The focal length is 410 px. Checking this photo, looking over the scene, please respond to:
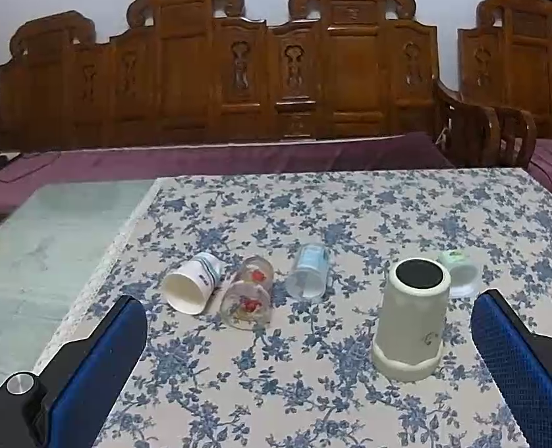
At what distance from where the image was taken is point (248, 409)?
0.436 metres

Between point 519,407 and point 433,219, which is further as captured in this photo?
point 433,219

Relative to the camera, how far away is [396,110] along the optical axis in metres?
1.563

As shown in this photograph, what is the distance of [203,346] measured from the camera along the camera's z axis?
1.734 feet

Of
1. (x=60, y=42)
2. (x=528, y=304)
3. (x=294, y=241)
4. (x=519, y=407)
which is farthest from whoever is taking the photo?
(x=60, y=42)

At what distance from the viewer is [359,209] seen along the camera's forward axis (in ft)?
2.751

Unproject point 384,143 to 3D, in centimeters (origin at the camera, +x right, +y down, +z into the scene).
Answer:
(41.8, -30.8, 150.2)

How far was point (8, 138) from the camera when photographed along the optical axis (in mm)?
1745

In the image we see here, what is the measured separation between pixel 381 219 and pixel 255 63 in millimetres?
1050

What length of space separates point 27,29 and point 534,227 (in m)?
2.200

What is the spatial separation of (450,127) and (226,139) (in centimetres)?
90.2

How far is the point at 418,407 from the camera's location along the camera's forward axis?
41.5 centimetres

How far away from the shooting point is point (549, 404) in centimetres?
6.7

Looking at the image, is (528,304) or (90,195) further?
(90,195)

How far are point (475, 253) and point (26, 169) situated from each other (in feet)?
5.515

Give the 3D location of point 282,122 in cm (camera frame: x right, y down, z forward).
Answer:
(2.6, -41.6, 161.7)

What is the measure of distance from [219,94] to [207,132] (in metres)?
0.169

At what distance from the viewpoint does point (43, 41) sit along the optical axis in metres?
1.589

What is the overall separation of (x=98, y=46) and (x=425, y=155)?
148.5cm

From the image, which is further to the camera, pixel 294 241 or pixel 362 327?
pixel 294 241

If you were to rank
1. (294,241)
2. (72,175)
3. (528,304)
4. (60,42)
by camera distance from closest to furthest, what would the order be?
1. (528,304)
2. (294,241)
3. (72,175)
4. (60,42)

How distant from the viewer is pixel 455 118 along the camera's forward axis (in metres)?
1.298

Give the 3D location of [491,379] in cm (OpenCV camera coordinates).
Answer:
(25.9, 20.0, 42.4)
